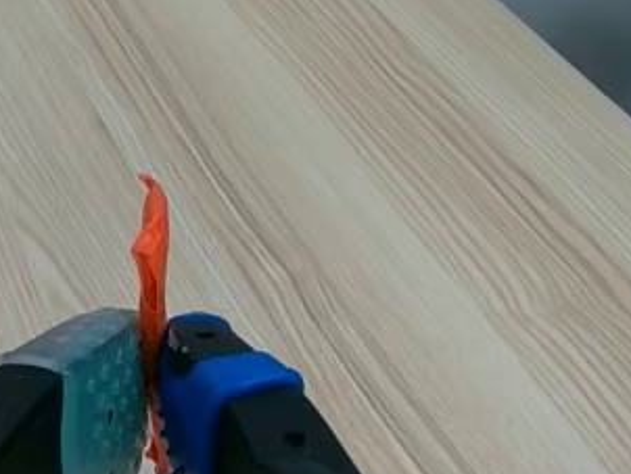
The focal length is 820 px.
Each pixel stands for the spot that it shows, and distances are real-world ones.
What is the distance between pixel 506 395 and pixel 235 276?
0.434 ft

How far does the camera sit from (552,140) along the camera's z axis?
45.7 centimetres

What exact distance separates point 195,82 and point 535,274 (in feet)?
0.696

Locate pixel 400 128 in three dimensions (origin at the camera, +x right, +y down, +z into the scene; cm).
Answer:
(4.4, -5.7, 45.5)

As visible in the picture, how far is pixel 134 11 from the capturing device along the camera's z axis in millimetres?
505

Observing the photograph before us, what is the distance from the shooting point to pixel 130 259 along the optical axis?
1.258ft

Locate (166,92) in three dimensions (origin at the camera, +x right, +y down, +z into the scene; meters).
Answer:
(-0.084, -0.080, 0.460)

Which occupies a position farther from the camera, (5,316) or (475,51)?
(475,51)

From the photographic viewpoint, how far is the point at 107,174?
0.417m

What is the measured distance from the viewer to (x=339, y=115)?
0.458m

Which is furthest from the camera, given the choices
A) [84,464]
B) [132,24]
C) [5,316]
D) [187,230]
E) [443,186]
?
[132,24]

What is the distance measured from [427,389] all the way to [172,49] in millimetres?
255

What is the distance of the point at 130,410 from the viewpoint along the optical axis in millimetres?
121

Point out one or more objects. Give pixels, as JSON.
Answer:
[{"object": "tag", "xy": [151, 278]}]

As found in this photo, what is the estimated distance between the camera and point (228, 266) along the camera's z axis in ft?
1.267

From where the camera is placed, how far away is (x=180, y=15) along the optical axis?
1.657 ft

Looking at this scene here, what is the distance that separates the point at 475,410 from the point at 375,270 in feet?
0.270

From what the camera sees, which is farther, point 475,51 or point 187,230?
point 475,51
